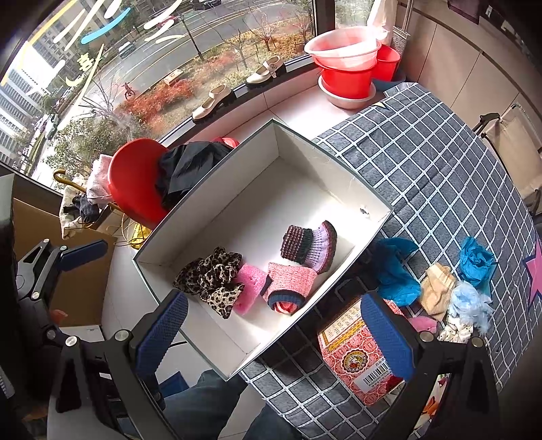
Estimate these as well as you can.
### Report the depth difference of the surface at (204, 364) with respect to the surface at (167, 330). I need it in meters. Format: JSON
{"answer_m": 0.735}

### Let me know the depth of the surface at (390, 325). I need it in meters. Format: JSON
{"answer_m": 0.075}

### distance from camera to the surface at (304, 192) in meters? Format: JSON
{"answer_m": 0.334}

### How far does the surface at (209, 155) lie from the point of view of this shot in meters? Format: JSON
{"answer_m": 0.573}

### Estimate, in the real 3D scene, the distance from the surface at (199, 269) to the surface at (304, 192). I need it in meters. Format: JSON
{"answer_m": 0.202}

